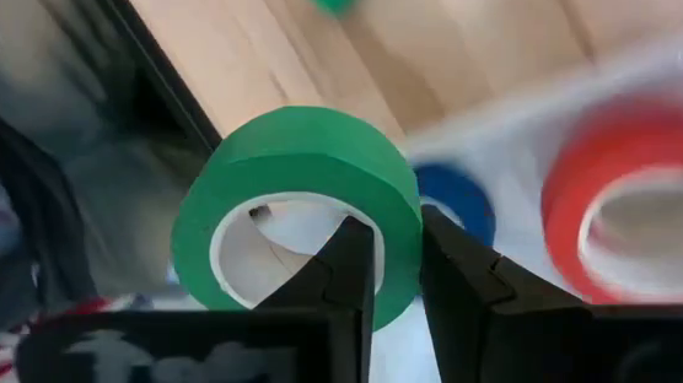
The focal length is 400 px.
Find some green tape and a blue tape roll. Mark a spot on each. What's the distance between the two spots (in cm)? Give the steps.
Green tape: pixel (305, 150), depth ≈ 8.5 cm
Blue tape roll: pixel (446, 185), depth ≈ 19.1 cm
Difference across the image ≈ 5.4 cm
Depth difference = 19.1 - 8.5 = 10.6 cm
Total distance = √(difference across the image² + depth difference²) = √(5.4² + 10.6²) = 11.9 cm
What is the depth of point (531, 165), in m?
0.177
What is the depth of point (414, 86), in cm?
18.3
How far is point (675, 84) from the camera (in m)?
0.148
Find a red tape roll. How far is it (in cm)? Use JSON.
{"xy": [640, 136], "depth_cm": 11.3}
